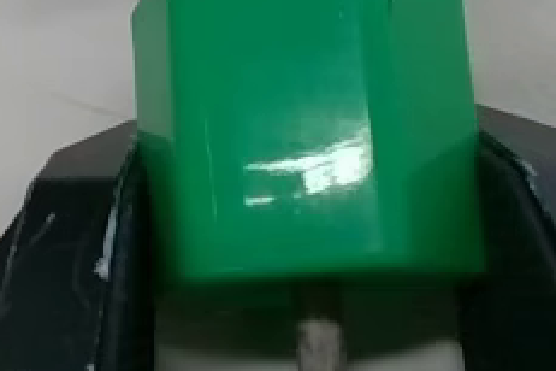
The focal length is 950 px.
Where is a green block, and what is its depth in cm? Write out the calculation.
Location: (304, 80)
Edges: (137, 112), (473, 94)
Apparent size = √((473 - 137)² + (112 - 94)²) = 336 px
True size ≈ 3.1 cm
Depth = focal length × true size / apparent size = 950 × 3.1 / 336 = 8.8 cm
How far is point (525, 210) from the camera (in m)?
0.073
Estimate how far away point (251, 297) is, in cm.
8.5
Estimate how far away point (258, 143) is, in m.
0.079
